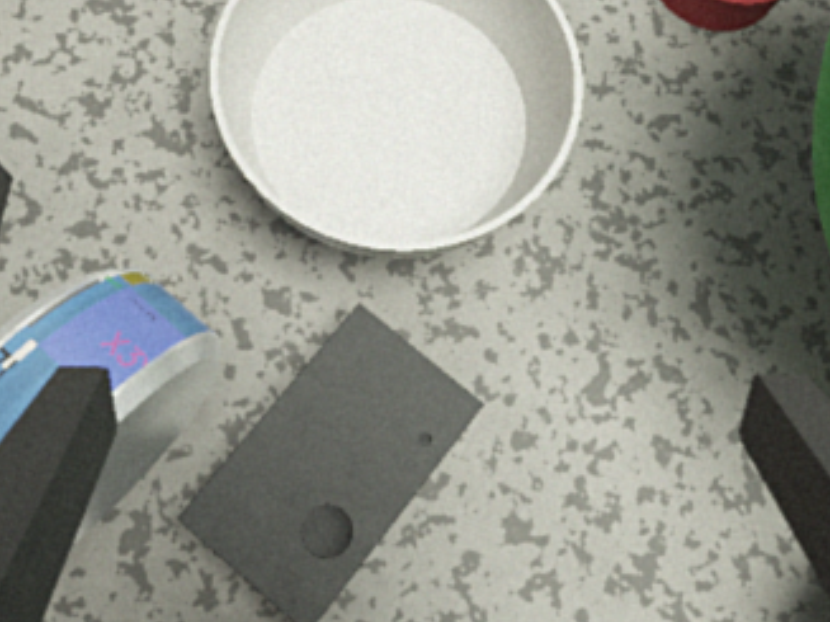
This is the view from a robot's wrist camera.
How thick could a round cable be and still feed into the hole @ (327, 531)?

15mm

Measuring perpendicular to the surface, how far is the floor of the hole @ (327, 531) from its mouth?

8mm

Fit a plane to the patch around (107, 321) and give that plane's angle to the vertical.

52 degrees

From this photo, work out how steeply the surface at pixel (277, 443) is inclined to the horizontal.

0 degrees

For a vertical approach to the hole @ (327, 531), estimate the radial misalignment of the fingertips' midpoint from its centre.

26mm

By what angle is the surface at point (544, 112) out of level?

72 degrees

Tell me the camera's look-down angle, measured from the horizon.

76 degrees

